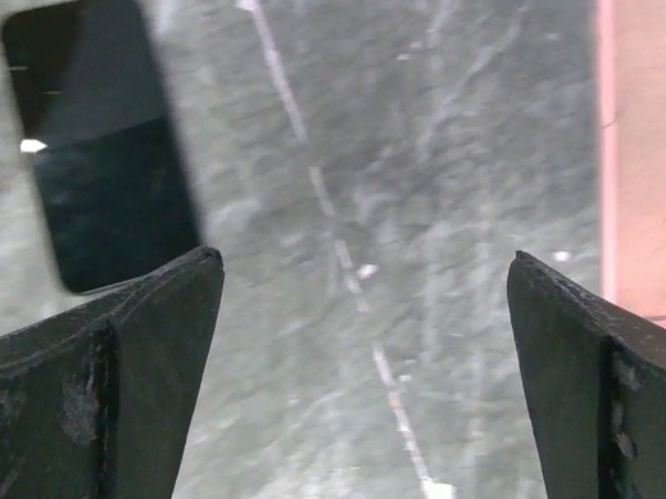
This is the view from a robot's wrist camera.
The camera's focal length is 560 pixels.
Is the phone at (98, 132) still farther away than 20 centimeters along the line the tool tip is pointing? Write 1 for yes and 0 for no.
0
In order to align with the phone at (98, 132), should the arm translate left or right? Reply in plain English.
Aligning the TCP with the phone at (98, 132) requires a shift to the left.
